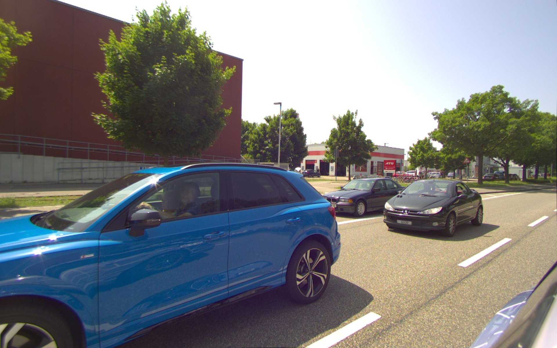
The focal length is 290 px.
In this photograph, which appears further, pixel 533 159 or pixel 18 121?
pixel 533 159

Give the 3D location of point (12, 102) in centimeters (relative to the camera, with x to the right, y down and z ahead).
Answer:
(-1688, -422, 1852)

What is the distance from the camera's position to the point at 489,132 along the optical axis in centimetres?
3054

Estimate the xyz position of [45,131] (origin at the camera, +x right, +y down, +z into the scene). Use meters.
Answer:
(-15.59, -2.56, 19.61)

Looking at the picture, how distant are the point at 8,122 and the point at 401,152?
2866 inches

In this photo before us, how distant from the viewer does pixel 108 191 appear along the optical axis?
10.8ft

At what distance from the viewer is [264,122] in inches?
1519

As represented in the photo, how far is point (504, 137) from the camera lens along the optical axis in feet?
103

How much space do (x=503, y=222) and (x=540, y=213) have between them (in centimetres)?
396

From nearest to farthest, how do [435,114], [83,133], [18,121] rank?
[18,121] < [83,133] < [435,114]

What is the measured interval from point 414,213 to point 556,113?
65461 mm

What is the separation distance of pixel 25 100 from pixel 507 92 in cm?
4320

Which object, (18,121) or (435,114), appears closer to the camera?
(18,121)

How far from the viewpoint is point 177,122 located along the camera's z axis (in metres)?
11.7

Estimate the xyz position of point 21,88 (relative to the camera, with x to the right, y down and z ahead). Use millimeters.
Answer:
(-16484, -5195, 18775)

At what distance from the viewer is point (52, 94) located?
19.8 m

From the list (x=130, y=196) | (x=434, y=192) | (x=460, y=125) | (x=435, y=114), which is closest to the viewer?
(x=130, y=196)

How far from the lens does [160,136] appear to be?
11.6 m

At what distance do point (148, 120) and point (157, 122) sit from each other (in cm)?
149

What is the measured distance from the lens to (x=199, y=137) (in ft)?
40.9

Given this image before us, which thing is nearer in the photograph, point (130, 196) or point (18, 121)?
point (130, 196)

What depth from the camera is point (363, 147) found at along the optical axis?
111 ft

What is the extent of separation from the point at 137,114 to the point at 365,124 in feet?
93.7
